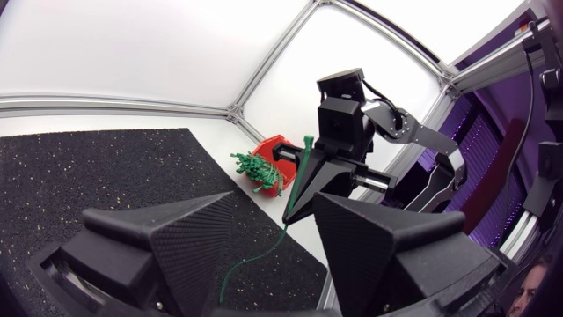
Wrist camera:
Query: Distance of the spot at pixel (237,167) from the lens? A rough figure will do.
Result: 628 millimetres.
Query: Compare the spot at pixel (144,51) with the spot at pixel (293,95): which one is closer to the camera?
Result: The spot at pixel (144,51).
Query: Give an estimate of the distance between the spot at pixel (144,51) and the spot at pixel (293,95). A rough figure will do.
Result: 625 millimetres.
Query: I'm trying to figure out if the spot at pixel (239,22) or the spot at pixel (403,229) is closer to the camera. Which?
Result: The spot at pixel (403,229).
